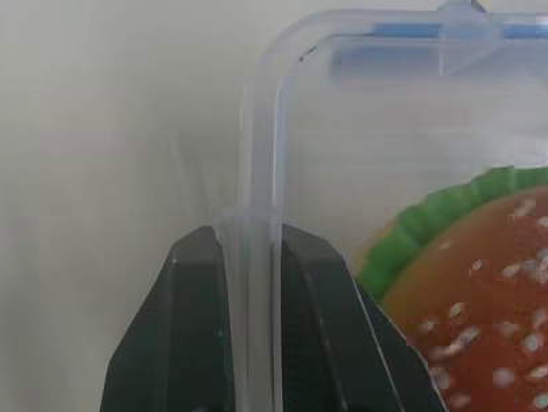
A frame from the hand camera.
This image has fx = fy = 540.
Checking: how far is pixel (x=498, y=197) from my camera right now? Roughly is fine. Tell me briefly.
111 mm.

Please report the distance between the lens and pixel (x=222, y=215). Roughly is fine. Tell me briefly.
Depth: 133 mm.

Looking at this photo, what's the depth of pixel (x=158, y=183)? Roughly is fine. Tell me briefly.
133 mm, roughly.

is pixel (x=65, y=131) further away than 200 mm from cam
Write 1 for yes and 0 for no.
0

